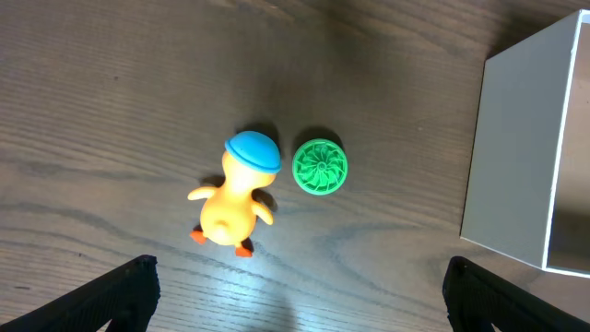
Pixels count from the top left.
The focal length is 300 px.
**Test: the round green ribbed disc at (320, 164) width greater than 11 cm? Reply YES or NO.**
NO

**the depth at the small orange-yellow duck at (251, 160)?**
25.1 cm

